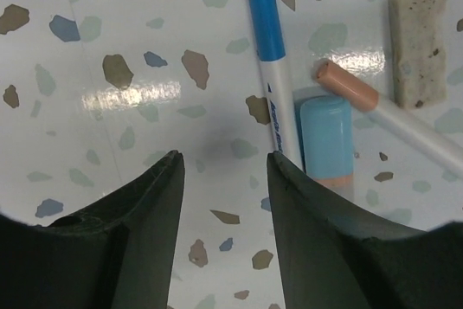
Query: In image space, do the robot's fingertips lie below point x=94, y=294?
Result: No
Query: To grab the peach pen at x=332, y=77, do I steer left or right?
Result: Right
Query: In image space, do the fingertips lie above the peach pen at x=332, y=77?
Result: No
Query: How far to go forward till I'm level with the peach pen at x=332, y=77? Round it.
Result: 4 cm
